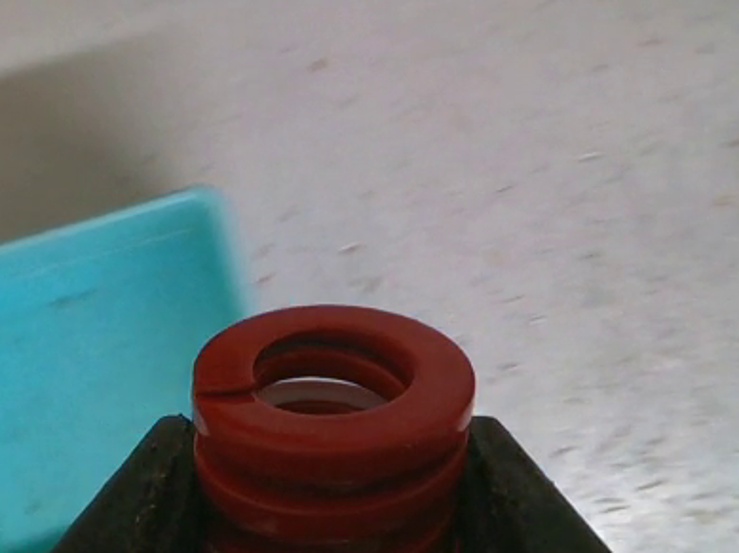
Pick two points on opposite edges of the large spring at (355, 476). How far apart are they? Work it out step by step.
Actual size ≈ 2.8 cm
Endpoints: (200, 476), (458, 476)
Size in the image = 458 - 200 = 258 px
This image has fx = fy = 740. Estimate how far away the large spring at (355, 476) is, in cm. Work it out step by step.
Distance = focal length × actual size / size in the image = 740 × 2.8 / 258 = 8.0 cm
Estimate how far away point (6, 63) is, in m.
0.25
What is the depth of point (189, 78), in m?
0.26
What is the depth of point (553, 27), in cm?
28.8
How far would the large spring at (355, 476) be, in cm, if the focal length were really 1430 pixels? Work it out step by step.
Distance = focal length × actual size / size in the image = 1430 × 2.8 / 258 = 15.5 cm
